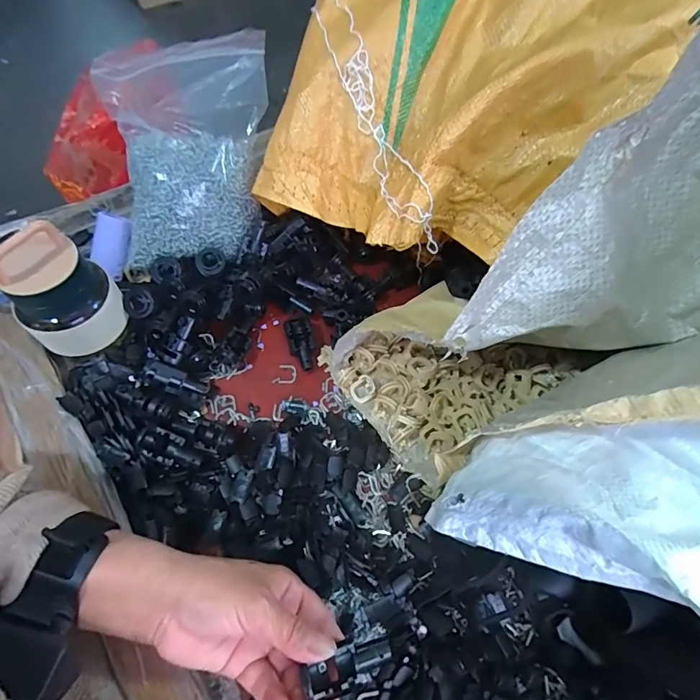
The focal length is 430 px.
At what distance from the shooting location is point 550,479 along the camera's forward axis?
0.885 ft

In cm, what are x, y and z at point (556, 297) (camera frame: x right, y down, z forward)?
(13.4, -3.4, 27.8)

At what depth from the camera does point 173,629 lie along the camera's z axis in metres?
0.245

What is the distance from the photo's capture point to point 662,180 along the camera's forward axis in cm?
26.5

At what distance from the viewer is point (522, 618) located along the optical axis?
315 mm

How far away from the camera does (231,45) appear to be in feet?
1.289

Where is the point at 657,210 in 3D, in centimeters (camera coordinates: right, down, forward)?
(19.7, -8.9, 27.4)

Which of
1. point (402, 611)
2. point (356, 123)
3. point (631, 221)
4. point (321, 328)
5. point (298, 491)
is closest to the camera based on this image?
point (631, 221)

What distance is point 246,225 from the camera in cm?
43.1

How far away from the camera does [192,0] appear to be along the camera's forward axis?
6.970 feet

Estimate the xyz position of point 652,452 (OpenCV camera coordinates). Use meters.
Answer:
(0.206, 0.070, 0.292)

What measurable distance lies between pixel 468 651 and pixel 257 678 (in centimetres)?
14.2

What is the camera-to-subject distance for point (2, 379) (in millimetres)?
376

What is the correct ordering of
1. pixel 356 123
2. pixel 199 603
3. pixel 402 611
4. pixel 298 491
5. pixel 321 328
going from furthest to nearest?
pixel 321 328 > pixel 356 123 > pixel 298 491 > pixel 402 611 > pixel 199 603

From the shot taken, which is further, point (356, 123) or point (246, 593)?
point (356, 123)

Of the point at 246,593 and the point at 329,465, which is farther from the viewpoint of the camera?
the point at 329,465

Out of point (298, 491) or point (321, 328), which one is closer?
point (298, 491)

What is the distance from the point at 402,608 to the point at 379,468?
0.106 m

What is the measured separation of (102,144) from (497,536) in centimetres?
77.6

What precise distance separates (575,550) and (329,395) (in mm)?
227

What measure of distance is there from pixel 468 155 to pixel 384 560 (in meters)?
0.333

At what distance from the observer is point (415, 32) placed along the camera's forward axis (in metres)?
0.362

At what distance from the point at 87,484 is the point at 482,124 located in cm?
42.8
